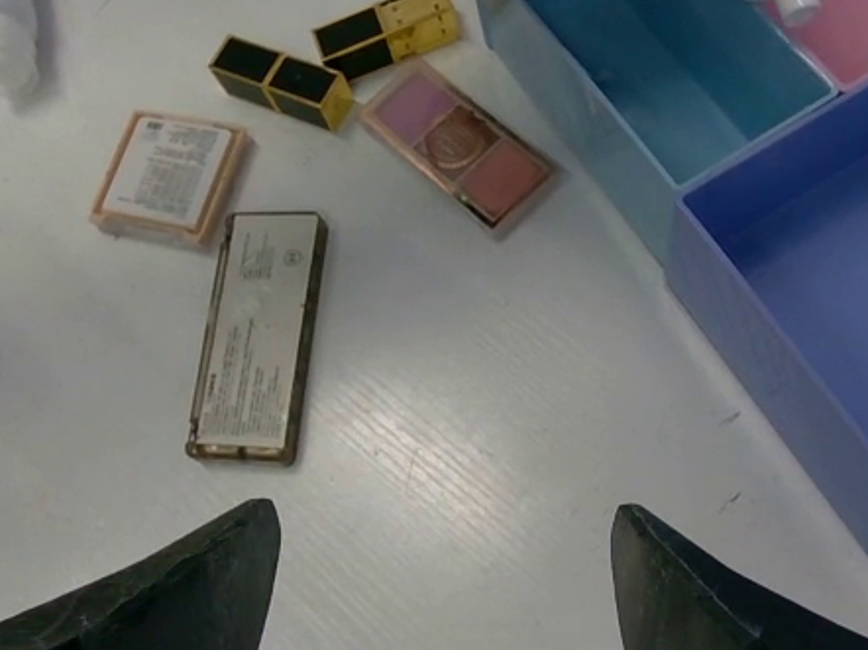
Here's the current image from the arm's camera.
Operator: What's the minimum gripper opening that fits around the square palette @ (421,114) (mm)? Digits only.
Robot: 45
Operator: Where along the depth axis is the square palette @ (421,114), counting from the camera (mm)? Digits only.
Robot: 398
